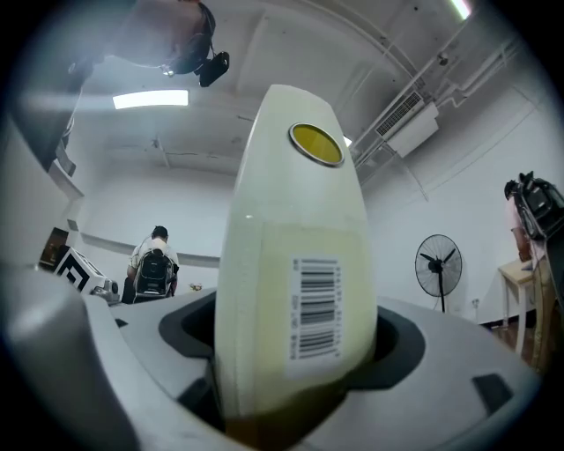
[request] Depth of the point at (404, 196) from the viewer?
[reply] The point at (404, 196) sits about 184.5cm away.
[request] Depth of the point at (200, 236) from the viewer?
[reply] The point at (200, 236) sits about 180.9cm away.
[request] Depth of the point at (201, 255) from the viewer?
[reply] The point at (201, 255) sits about 171.8cm away.
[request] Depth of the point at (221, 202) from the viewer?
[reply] The point at (221, 202) sits about 214.7cm away.
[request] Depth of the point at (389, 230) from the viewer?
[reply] The point at (389, 230) sits about 208.3cm away.
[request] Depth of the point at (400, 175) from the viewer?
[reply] The point at (400, 175) sits about 189.3cm away.
